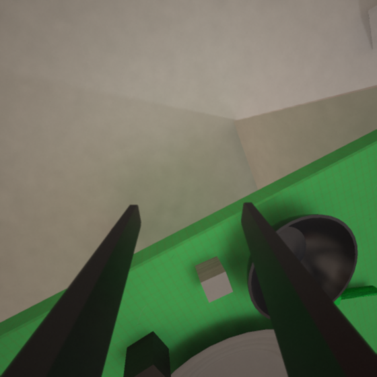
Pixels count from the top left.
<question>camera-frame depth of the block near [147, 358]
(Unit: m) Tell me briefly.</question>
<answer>Looks like 0.196 m.</answer>
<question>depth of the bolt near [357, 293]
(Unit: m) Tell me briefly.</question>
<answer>Looks like 0.250 m.</answer>
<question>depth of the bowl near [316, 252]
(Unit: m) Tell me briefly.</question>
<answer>Looks like 0.223 m.</answer>
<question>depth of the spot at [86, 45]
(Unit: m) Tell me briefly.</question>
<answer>Looks like 0.880 m.</answer>
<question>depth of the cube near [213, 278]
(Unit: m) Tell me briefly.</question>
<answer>Looks like 0.187 m.</answer>
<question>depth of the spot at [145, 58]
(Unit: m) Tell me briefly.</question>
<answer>Looks like 0.935 m.</answer>
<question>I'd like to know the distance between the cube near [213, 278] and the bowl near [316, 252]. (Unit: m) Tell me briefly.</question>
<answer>Estimated: 0.130 m.</answer>
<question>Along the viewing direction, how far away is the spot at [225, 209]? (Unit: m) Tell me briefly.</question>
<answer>The spot at [225, 209] sits about 0.225 m away.</answer>
